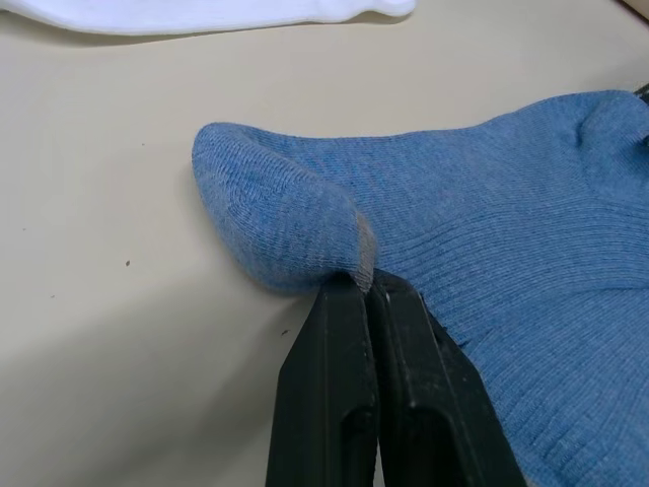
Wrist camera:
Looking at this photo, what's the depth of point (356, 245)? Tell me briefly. The distance between the lens and point (356, 245) is 8.8 cm.
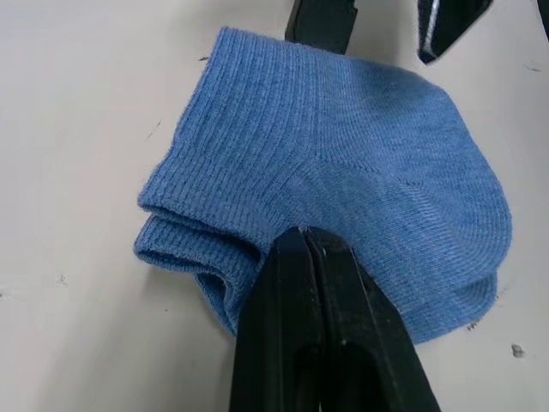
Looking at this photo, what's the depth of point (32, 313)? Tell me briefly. The distance between the lens and point (32, 313) is 9.1 cm.
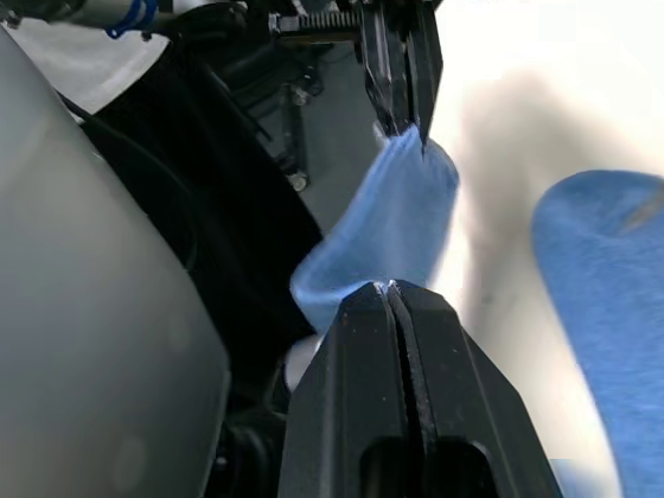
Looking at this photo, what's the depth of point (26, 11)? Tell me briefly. The distance between the lens and point (26, 11) is 26.1 cm.
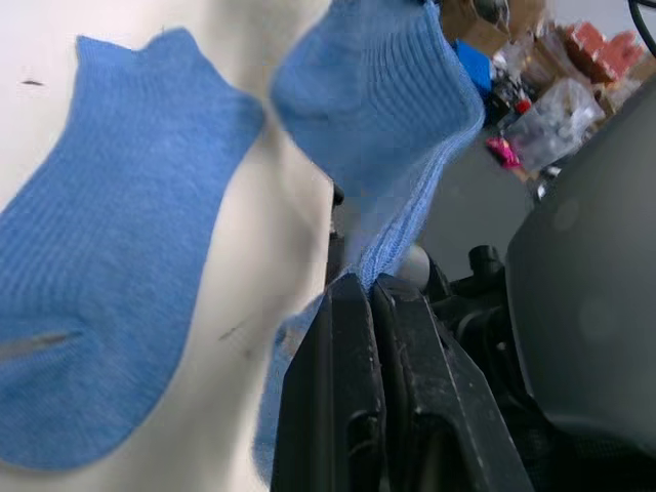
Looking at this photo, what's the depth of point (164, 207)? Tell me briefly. The distance between the lens and point (164, 207) is 18.2 cm.
